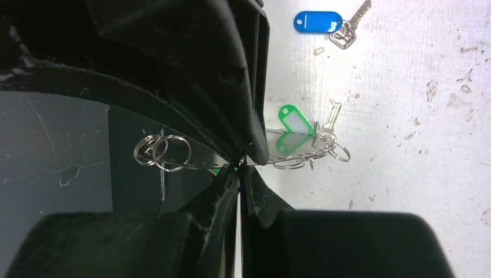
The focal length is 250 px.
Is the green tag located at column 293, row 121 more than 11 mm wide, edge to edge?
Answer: yep
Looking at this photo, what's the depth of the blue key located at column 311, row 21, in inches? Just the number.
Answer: 10.2
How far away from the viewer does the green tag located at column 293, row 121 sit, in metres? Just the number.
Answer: 0.281
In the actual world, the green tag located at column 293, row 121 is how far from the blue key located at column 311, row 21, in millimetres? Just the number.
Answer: 105
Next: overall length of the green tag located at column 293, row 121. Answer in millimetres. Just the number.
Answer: 40
